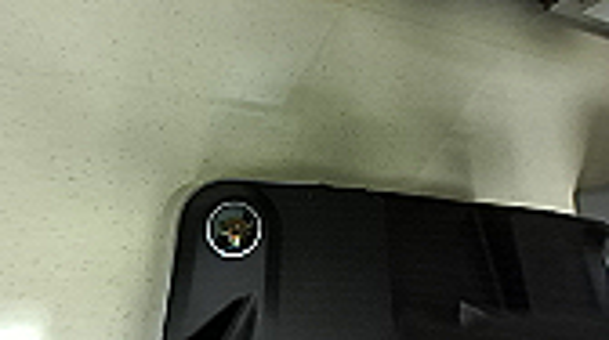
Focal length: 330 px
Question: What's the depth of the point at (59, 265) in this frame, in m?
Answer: Roughly 0.521 meters from the viewpoint.

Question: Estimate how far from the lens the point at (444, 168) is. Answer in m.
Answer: Roughly 0.791 meters.

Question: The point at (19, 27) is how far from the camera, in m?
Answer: Around 0.583 meters.

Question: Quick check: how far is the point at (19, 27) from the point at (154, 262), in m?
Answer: My estimate is 0.482 meters.

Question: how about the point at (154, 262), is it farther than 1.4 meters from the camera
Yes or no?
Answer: No.

